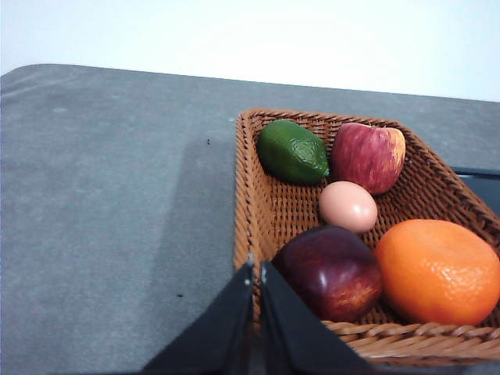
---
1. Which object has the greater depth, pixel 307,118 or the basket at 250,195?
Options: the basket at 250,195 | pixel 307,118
pixel 307,118
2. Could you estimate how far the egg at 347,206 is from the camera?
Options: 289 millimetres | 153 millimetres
289 millimetres
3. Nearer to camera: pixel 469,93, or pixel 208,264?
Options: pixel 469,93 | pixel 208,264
pixel 208,264
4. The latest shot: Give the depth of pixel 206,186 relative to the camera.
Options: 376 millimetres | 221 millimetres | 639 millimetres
376 millimetres
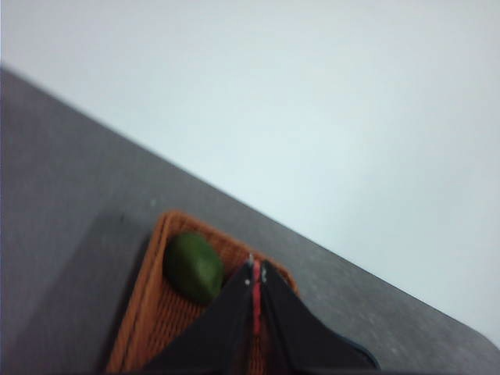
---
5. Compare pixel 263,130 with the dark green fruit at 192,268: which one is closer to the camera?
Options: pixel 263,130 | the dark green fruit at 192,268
the dark green fruit at 192,268
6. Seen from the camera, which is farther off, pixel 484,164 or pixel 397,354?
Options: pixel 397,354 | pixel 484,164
pixel 484,164
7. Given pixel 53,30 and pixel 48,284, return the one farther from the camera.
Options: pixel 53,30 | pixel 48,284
pixel 53,30
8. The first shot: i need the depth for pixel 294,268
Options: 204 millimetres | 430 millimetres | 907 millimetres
204 millimetres
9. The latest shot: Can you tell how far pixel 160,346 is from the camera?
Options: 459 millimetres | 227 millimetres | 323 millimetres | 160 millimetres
323 millimetres
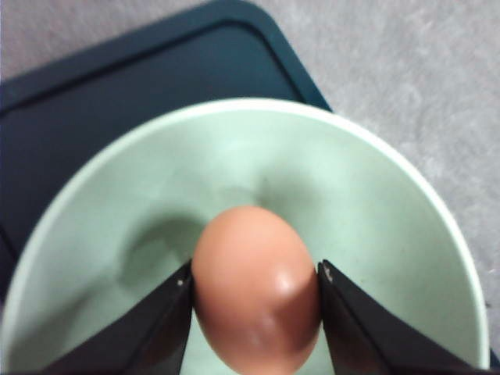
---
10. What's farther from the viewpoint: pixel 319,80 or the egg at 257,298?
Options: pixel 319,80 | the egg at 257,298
pixel 319,80
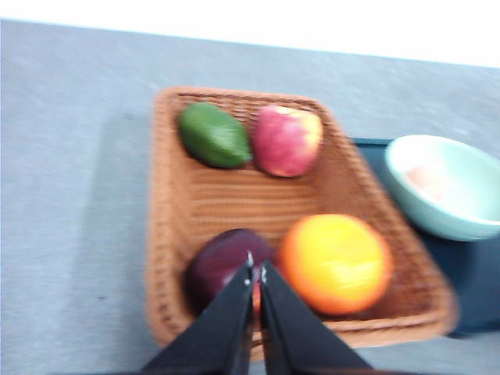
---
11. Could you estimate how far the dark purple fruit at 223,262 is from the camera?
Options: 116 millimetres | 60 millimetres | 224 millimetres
224 millimetres
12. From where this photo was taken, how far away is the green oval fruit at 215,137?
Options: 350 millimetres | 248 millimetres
350 millimetres
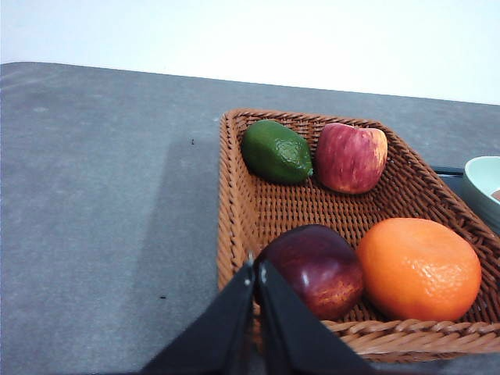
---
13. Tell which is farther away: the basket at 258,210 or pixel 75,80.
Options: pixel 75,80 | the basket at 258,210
pixel 75,80
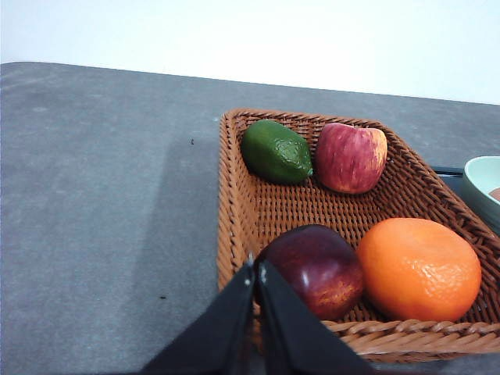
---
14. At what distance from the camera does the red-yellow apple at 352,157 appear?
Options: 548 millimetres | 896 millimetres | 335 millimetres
335 millimetres
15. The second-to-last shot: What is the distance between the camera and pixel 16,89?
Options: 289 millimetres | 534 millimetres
534 millimetres
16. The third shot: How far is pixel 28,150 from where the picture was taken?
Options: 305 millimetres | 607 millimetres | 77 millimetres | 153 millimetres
153 millimetres
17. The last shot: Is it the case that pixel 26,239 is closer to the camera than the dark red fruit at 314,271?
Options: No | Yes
No
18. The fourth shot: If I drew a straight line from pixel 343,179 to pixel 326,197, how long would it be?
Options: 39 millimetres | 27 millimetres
27 millimetres
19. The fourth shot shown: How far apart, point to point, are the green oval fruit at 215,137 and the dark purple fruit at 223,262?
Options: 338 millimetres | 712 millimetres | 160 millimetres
160 millimetres
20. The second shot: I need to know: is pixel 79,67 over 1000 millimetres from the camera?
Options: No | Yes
No
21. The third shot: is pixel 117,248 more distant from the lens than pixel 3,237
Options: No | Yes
No
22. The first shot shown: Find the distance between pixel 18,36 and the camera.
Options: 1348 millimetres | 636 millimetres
636 millimetres
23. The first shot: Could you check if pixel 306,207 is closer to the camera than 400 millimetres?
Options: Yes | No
Yes
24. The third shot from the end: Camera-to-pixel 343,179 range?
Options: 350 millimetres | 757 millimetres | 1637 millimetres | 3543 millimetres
350 millimetres
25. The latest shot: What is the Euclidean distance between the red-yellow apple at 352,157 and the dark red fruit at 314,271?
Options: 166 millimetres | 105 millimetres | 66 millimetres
166 millimetres
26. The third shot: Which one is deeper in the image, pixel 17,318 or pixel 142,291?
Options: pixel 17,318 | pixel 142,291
pixel 142,291
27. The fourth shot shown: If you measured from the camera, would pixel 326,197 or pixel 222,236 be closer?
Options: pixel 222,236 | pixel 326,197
pixel 222,236
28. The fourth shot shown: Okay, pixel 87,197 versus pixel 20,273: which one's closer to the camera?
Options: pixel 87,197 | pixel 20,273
pixel 20,273
